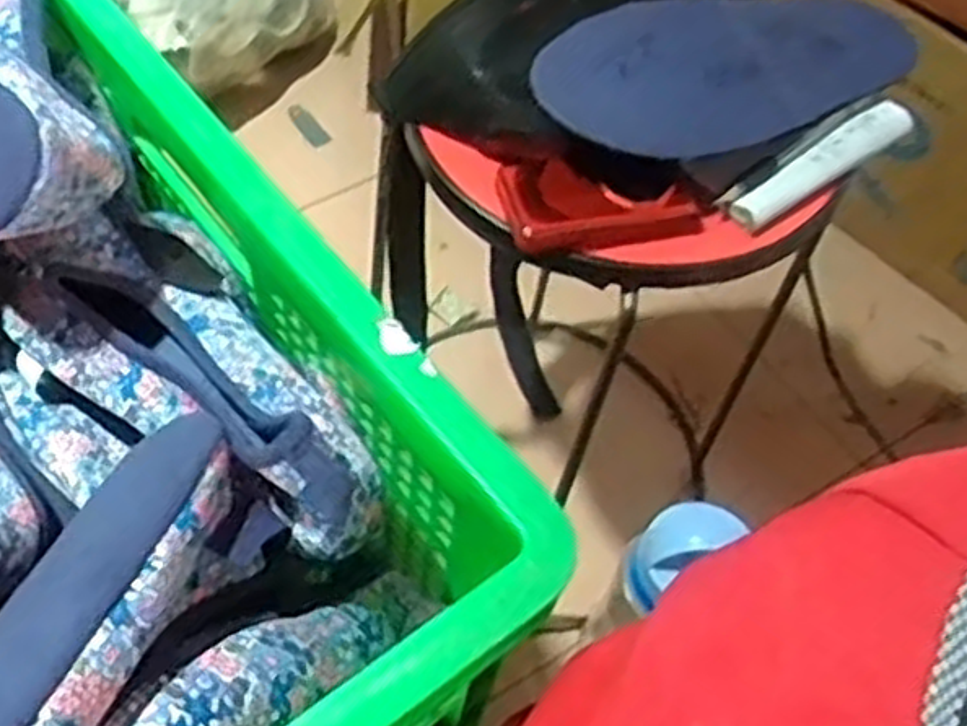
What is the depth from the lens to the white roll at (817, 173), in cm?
65.0
